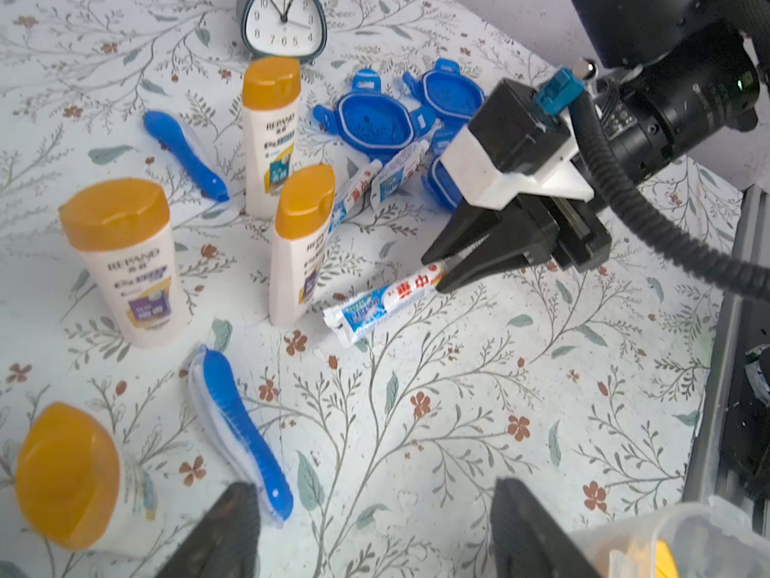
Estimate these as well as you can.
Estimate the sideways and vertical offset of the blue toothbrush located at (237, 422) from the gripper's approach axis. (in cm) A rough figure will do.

Go 9 cm left and 10 cm down.

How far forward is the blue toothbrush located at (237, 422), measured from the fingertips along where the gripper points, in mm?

Approx. 117 mm.

